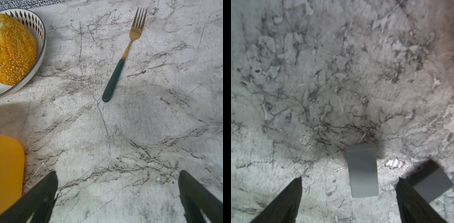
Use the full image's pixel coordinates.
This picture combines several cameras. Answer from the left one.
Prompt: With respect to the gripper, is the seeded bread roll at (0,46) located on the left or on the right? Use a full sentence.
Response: For alignment with the seeded bread roll at (0,46), the direction of travel is left.

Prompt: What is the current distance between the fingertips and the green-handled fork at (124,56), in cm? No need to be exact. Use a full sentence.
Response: The gap between the jaw tips and the green-handled fork at (124,56) is about 21 cm.

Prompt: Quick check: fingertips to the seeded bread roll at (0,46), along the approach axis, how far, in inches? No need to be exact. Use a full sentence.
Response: Along the tool axis, the seeded bread roll at (0,46) sits beyond the tool tip by 6 in.

